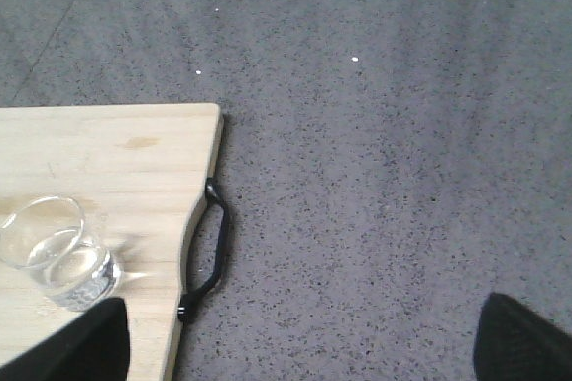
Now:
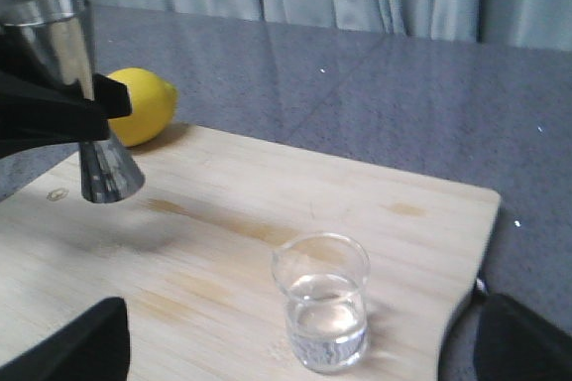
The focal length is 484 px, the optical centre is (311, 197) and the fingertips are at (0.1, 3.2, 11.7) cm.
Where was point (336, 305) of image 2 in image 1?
[78, 254]
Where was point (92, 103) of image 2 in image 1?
out of view
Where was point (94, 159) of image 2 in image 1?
out of view
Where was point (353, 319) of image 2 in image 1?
[95, 257]
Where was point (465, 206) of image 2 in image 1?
[191, 125]
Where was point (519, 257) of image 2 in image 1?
[243, 154]
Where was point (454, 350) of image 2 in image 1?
[200, 247]
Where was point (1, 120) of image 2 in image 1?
out of view
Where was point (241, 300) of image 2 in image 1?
out of view
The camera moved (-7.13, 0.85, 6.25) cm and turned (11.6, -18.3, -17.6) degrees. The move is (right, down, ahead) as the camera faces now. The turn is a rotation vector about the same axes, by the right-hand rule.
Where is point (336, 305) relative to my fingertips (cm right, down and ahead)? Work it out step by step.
In image 1: (78, 254)
Lens distortion: small
Without the rotation = (78, 254) rotated by (-11.6, 18.3, 17.6) degrees = (222, 299)
Shift in x = 222 − 336 = -114 px
Pixels from centre = 222 − 311 = -89 px
Depth = (focal length × move right − pixels from centre × move ahead) ÷ shift = (484 × (-7.13) − (-89) × 6.25) ÷ (-114) = (-3450.92 − (-556.25)) ÷ (-114) = -2894.67 ÷ (-114) = 25.4 cm
Right of the camera = (x − centre x) × depth ÷ focal length = (336 − 311) × 25.4 ÷ 484 = 1.3 cm
Down from the camera = (y − centre y) × depth ÷ focal length = (305 − 197) × 25.4 ÷ 484 = 5.7 cm
Offset = (right, down, depth) − fingertips = (1.3, 5.7, 25.4) − (0.1, 3.2, 11.7) = (1.2, 2.5, 13.7) cm
Is that point where the fingertips would close? no
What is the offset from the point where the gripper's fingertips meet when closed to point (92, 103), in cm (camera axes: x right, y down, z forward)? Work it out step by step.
In image 1: out of view, so can't triangulate
Depth ≈ 27.4 cm
Right of the camera ≈ -12.2 cm
Down from the camera ≈ -5.3 cm
Offset = (right, down, depth) − fingertips = (-12.2, -5.3, 27.4) − (0.1, 3.2, 11.7) = (-12.3, -8.5, 15.7) cm
Is that point where the fingertips would close? no
